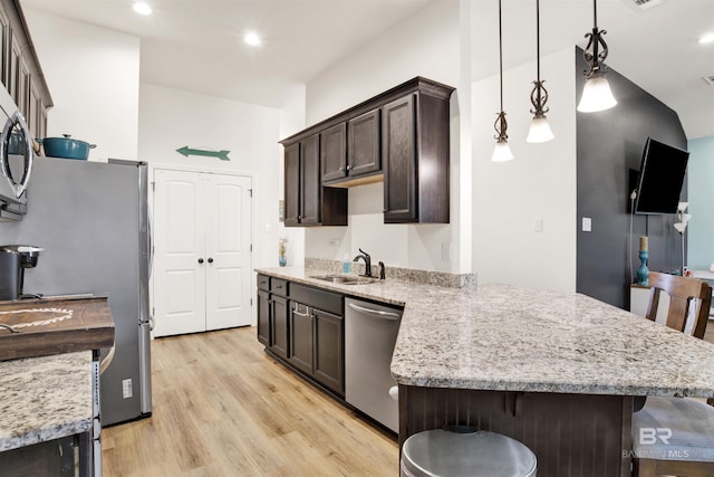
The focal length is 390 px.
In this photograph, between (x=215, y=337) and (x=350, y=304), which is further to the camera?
(x=215, y=337)

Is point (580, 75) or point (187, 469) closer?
point (187, 469)

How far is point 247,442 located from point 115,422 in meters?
0.95

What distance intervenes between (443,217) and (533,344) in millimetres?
1612

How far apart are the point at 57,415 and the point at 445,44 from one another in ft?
9.82

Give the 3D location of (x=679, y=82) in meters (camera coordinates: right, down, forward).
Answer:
(3.62, -1.75, 4.32)

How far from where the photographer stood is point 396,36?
3.31 meters

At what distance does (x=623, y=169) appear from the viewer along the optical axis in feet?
13.4

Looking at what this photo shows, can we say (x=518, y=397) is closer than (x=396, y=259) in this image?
Yes

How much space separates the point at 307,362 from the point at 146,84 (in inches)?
150

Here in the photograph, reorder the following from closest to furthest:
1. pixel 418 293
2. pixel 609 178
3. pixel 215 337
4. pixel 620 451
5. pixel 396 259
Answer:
pixel 620 451, pixel 418 293, pixel 396 259, pixel 609 178, pixel 215 337

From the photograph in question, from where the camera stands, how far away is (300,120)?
5316 millimetres

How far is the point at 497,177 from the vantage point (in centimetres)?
415

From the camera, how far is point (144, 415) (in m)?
2.66

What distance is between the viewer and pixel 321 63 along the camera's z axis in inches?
160

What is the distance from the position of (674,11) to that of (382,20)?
88.5 inches

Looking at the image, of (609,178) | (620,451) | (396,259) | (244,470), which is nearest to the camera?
(620,451)

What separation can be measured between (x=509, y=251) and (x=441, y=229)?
147cm

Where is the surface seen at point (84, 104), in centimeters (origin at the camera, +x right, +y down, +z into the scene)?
(-232, -114, 328)

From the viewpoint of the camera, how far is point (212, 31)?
347cm

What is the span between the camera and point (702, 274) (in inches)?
210

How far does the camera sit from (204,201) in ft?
16.1

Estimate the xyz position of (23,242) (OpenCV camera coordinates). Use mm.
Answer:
(-1933, 26, 2238)
